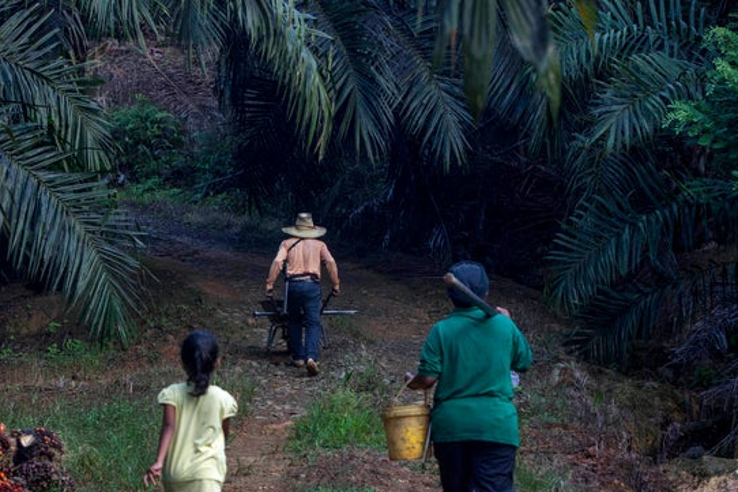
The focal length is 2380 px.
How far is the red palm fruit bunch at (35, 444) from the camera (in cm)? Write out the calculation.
Opposite edges: (15, 445), (64, 445)
True span ≈ 31.0 cm
Span in the image = 64 - 15 = 49 px
Distance = focal length × true span / span in the image = 2380 × 31.0 / 49 = 1505.7 cm
